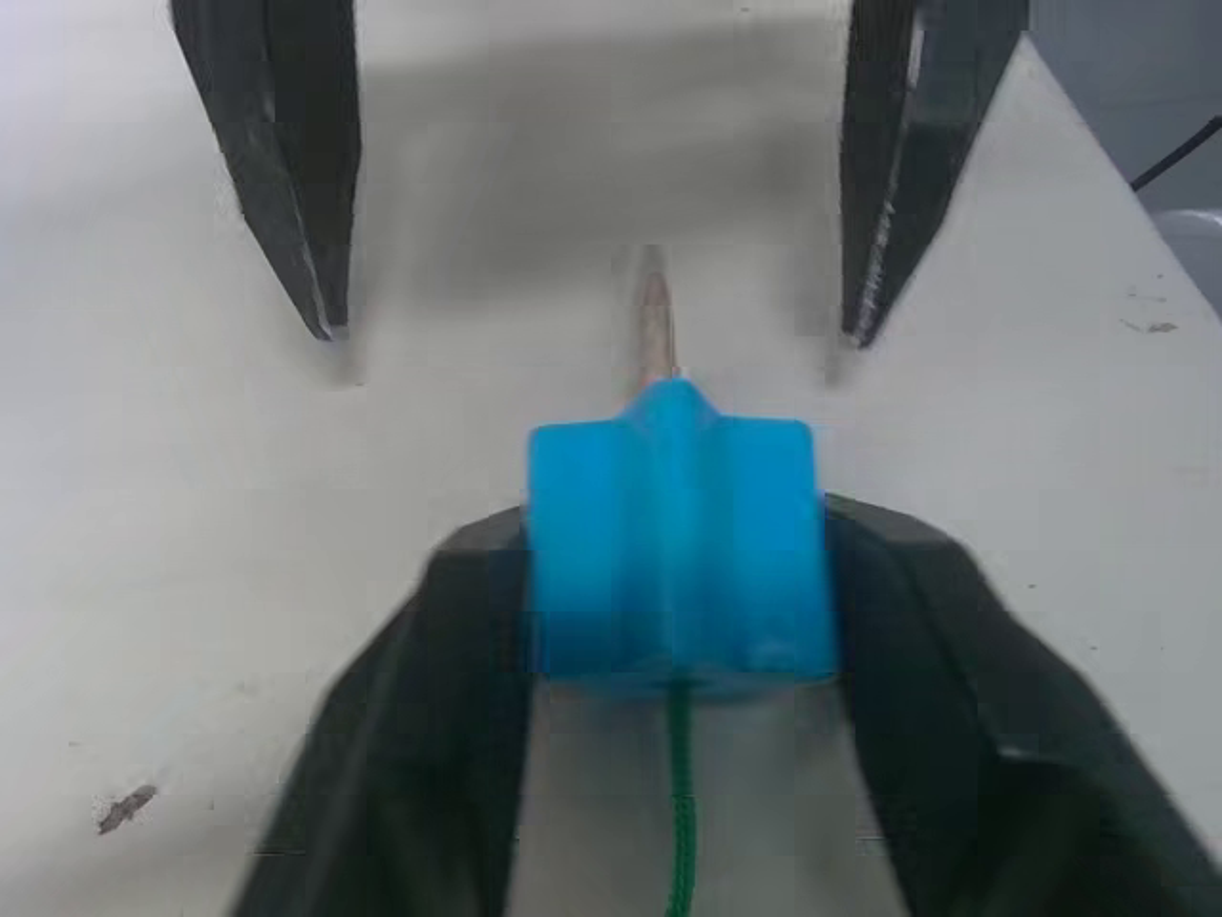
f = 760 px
Q1. How broad is the blue block? I need it in inches. Use a full sentence.
A1. From the image, the width of the blue block is estimated at 1.2 inches.

